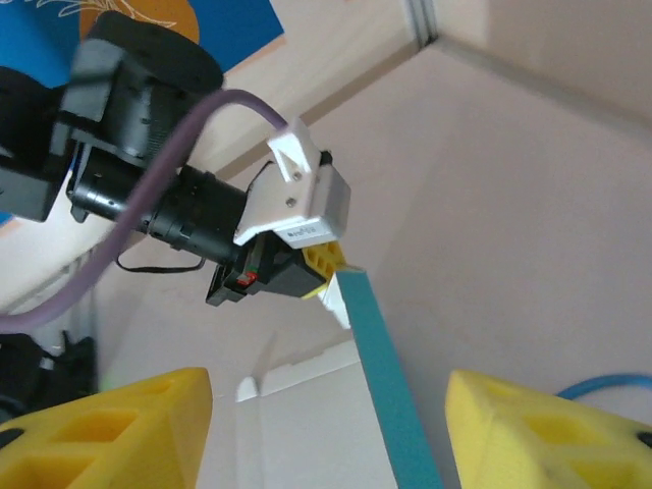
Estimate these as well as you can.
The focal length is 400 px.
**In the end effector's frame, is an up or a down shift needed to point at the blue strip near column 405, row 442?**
It's down.

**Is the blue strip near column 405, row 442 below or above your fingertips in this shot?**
The blue strip near column 405, row 442 appears below the fingertips in the shot.

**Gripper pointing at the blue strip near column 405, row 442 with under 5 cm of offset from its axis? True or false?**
false

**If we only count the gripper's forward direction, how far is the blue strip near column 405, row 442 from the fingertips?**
That'd be 0.079 m.

